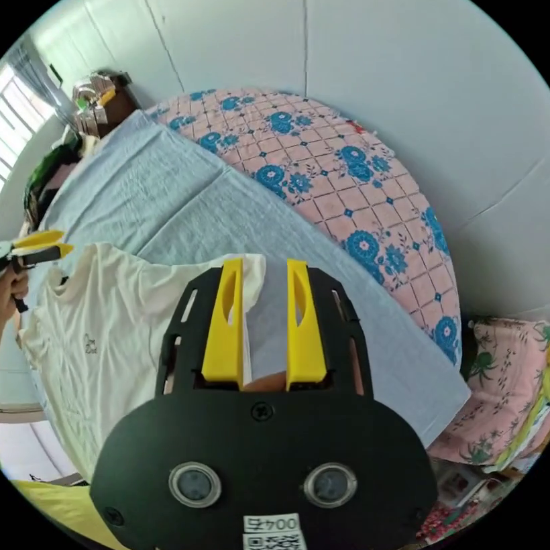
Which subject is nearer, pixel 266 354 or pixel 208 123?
pixel 266 354

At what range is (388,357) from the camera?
253 mm

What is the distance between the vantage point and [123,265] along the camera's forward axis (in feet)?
1.06

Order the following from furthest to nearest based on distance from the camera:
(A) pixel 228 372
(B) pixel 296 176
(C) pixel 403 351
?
(B) pixel 296 176 > (C) pixel 403 351 > (A) pixel 228 372

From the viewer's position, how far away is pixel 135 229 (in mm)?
340

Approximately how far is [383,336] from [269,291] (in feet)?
0.65

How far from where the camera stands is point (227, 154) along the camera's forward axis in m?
0.37

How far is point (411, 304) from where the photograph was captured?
274 millimetres

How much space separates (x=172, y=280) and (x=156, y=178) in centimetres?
27.7

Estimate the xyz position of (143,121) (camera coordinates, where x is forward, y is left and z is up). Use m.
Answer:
(0.432, 0.470, 0.561)

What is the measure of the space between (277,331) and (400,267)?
237 millimetres

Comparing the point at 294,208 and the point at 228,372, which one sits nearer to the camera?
the point at 228,372

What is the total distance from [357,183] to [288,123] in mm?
245

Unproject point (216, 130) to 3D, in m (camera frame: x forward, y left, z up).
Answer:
(0.396, 0.152, 0.386)

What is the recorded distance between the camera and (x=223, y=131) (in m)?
0.39

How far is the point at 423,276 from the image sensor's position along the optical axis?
282 millimetres

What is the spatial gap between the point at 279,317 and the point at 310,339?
21.2 cm

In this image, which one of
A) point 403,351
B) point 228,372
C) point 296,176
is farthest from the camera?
point 296,176

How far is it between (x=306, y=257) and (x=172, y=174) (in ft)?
1.20

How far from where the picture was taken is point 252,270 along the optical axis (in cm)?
29.1

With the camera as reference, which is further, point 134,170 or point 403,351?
point 134,170

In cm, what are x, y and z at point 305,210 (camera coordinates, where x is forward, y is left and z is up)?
(32.4, -5.6, 11.6)

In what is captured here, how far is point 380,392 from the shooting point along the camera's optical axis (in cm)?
24.0
